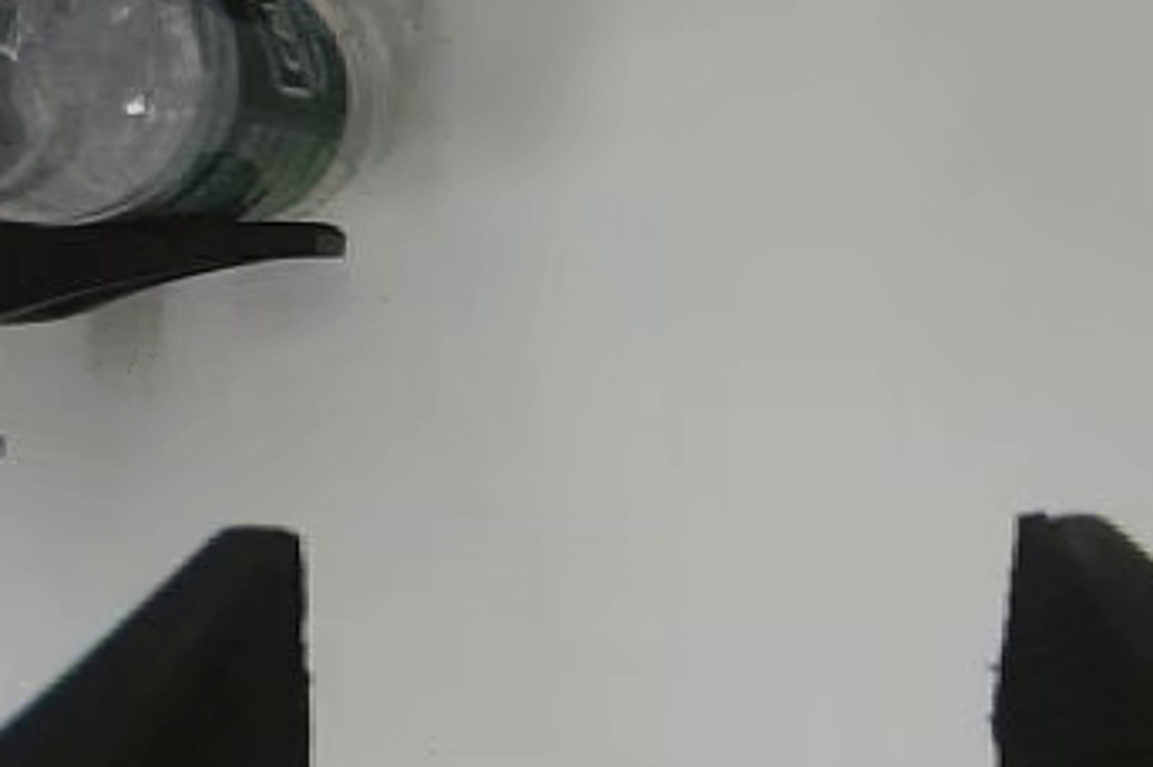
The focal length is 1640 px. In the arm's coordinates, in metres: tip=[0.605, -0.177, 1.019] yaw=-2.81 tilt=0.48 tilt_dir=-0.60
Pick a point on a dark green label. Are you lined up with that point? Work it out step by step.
Dark green label: pixel (280, 105)
Going straight down, the gripper lands at: (973, 367)
Offset right in the picture ≈ -0.111 m
Offset up in the picture ≈ 0.051 m
Picture right, in the arm's axes = (cos(yaw), sin(yaw)) = (cos(-2.81), sin(-2.81)) = (-0.946, -0.326)
Picture up, in the arm's axes = (-sin(yaw), cos(yaw)) = (0.326, -0.946)
Move = offset right × picture right + offset up × picture up = -0.111 × (-0.946, -0.326) + 0.051 × (0.326, -0.946) = (0.122, -0.012) m
Target = tip + move = (0.605, -0.177) + (0.122, -0.012) = (0.727, -0.189) m
Length of the move = √(0.122² + (-0.012)²) = 0.123 m
Lined up (within 0.02 m)? 0.123 ≥ 0.02, so no
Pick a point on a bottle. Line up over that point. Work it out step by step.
Bottle: pixel (99, 85)
Going straight down, the gripper lands at: (973, 367)
Offset right in the picture ≈ -0.115 m
Offset up in the picture ≈ 0.051 m
Picture right, in the arm's axes = (cos(yaw), sin(yaw)) = (cos(-2.81), sin(-2.81)) = (-0.946, -0.326)
Picture up, in the arm's axes = (-sin(yaw), cos(yaw)) = (0.326, -0.946)
Move = offset right × picture right + offset up × picture up = -0.115 × (-0.946, -0.326) + 0.051 × (0.326, -0.946) = (0.125, -0.011) m
Target = tip + move = (0.605, -0.177) + (0.125, -0.011) = (0.730, -0.188) m
Length of the move = √(0.125² + (-0.011)²) = 0.125 m
Lined up before moving (within 0.02 m)? 0.125 ≥ 0.02, so no
